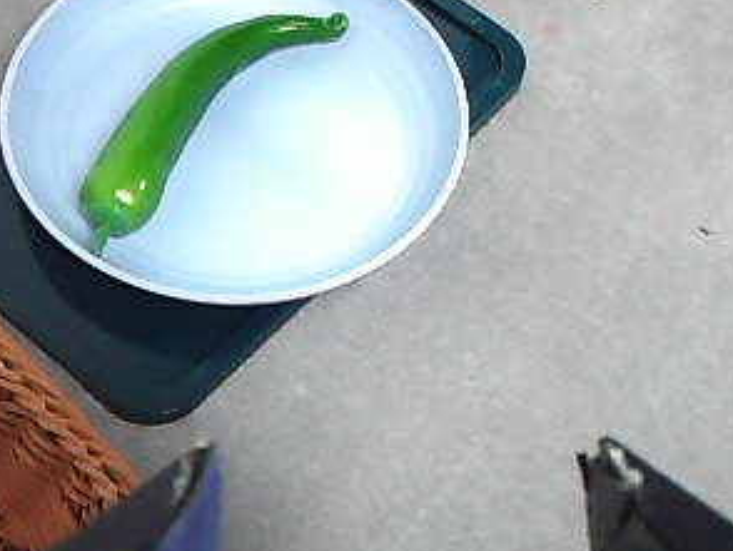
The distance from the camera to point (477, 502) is 43.9 centimeters.
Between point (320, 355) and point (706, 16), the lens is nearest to point (320, 355).
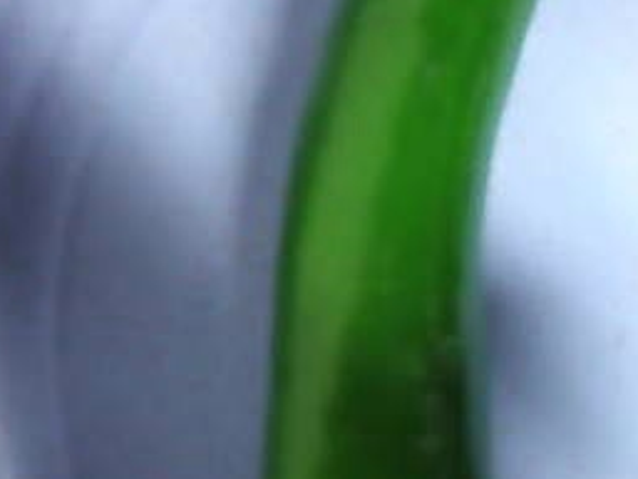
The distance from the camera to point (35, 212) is 15.8 centimeters.
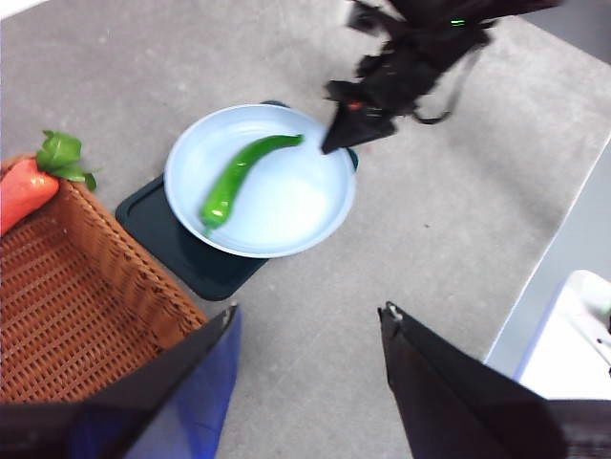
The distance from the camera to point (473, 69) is 69.8 centimeters.
